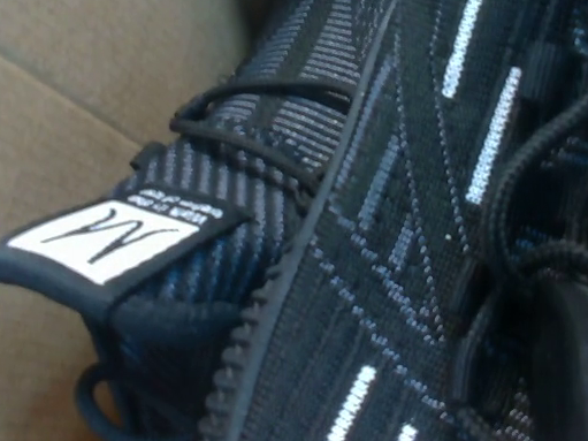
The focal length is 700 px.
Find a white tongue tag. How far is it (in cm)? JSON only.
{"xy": [86, 255], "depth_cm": 14.4}
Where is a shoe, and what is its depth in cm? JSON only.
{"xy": [158, 263], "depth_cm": 14.4}
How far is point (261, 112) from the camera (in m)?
0.19
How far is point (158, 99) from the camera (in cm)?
23.5
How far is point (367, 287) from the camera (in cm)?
12.2
